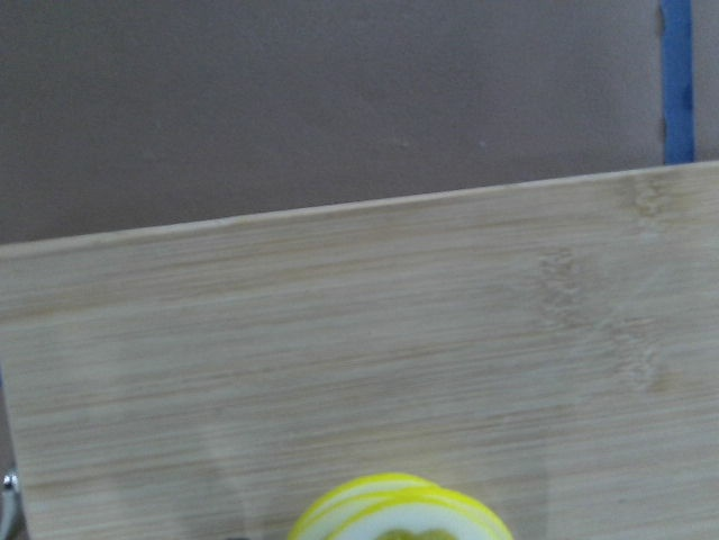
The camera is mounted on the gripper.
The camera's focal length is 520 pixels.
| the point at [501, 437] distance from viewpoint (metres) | 0.159 |
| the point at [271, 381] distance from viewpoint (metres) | 0.151 |
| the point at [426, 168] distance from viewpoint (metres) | 0.162 |
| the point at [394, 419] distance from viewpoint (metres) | 0.156 |
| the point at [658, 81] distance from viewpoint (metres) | 0.165 |
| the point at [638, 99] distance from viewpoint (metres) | 0.165 |
